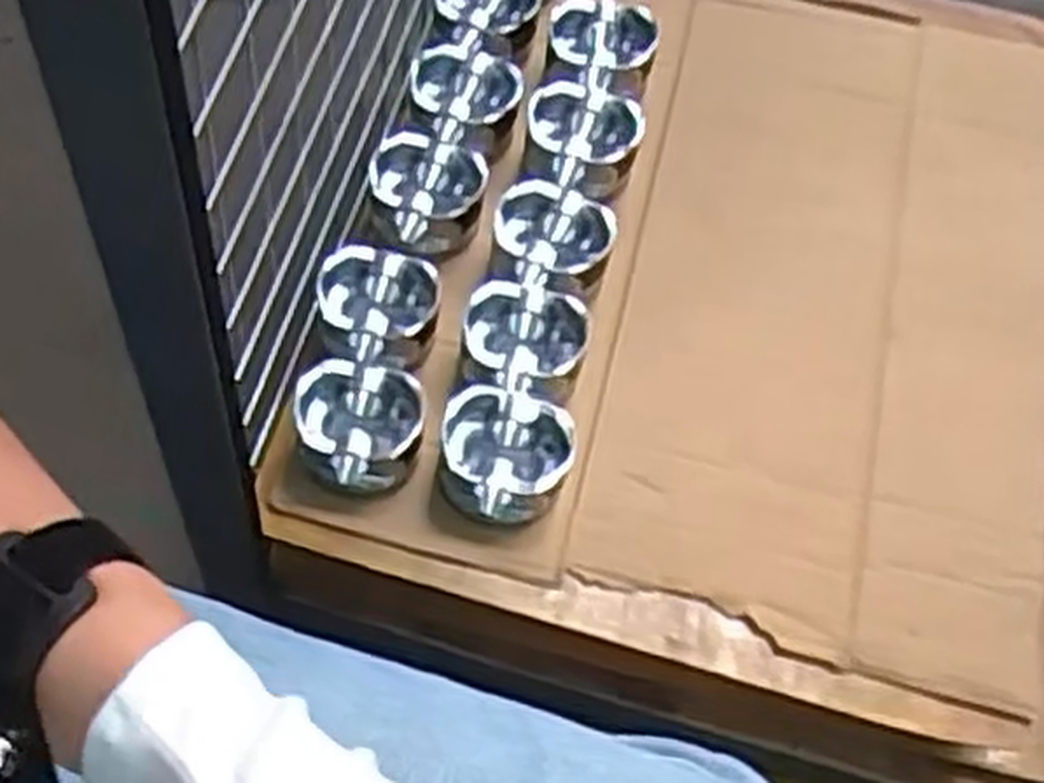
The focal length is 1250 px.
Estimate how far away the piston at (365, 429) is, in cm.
84.5
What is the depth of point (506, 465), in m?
0.816
